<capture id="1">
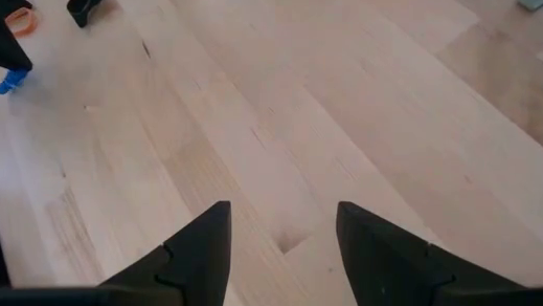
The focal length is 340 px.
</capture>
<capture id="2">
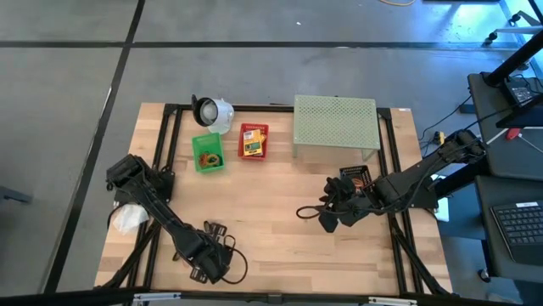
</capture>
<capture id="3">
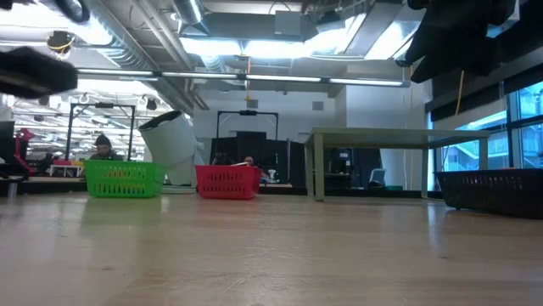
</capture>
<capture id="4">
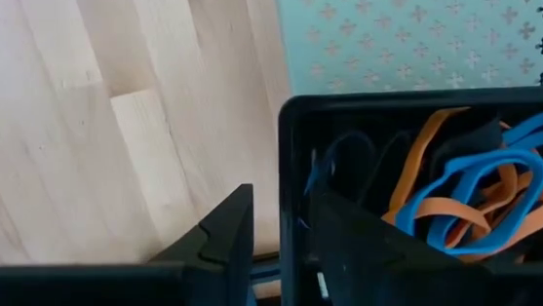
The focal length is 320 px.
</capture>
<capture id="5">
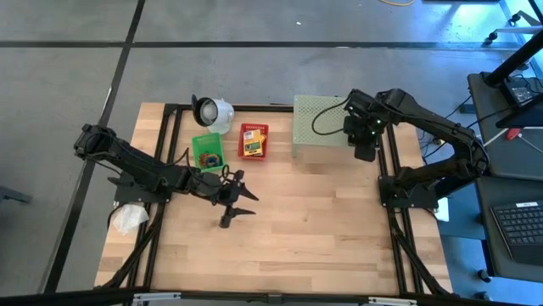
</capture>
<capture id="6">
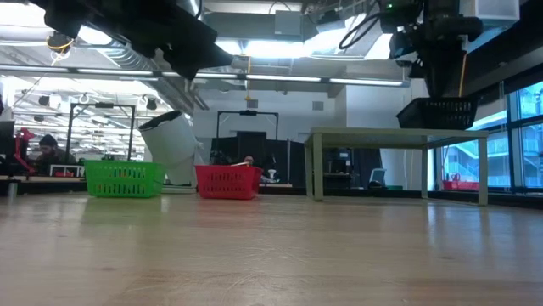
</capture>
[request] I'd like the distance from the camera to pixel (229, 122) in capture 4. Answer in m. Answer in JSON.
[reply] {"result_m": 0.289}
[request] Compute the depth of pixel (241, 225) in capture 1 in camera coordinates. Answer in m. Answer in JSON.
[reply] {"result_m": 0.267}
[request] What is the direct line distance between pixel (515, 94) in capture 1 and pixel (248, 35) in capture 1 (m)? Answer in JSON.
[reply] {"result_m": 0.222}
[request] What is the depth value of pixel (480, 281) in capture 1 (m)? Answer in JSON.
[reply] {"result_m": 0.063}
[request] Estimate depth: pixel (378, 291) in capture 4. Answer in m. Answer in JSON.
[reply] {"result_m": 0.065}
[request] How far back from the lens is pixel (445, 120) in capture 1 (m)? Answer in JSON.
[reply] {"result_m": 0.256}
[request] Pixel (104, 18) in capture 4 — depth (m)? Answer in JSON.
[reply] {"result_m": 0.258}
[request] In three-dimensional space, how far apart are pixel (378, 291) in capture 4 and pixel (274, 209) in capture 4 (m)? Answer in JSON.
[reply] {"result_m": 0.254}
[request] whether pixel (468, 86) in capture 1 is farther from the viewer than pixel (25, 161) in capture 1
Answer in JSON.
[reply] {"result": false}
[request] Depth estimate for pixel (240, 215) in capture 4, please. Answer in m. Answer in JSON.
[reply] {"result_m": 0.079}
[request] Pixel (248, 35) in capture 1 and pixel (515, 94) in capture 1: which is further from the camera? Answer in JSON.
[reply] {"result": "pixel (248, 35) in capture 1"}
